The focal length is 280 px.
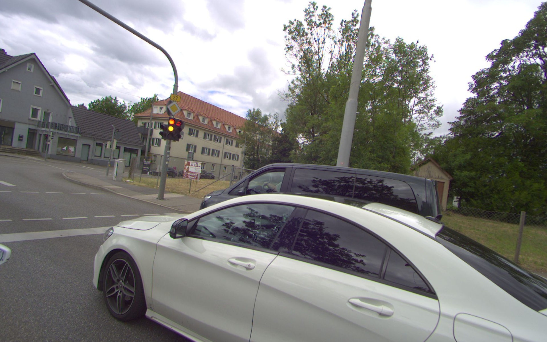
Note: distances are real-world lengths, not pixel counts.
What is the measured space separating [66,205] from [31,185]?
4.63m

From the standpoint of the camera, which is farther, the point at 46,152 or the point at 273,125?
the point at 273,125

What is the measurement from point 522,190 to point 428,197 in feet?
69.5

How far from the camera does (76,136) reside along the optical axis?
3602 cm

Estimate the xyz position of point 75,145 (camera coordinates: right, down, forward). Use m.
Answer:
(-26.38, -4.27, 37.18)

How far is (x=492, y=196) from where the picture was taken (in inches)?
769

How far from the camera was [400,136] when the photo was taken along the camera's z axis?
13.7 m

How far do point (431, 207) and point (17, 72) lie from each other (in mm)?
46218

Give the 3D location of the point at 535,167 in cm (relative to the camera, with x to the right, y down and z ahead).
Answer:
(1841, -77, 1984)

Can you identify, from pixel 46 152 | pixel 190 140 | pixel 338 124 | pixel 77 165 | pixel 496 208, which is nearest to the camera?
pixel 338 124

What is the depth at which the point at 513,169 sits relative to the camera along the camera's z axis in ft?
63.7

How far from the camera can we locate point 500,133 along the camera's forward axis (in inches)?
827

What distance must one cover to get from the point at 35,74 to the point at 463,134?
156 ft

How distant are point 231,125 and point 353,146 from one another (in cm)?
5460

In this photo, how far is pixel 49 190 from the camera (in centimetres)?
1029

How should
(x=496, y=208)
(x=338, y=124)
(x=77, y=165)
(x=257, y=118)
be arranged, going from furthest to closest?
1. (x=257, y=118)
2. (x=77, y=165)
3. (x=496, y=208)
4. (x=338, y=124)

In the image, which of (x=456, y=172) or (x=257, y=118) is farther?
(x=257, y=118)

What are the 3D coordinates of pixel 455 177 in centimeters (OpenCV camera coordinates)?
(1323, -5, 2058)

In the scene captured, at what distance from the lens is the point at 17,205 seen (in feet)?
23.1

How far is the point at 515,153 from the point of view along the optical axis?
64.9 feet

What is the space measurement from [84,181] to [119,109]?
4179 cm

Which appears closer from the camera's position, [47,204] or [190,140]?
[47,204]

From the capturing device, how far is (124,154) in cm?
4234
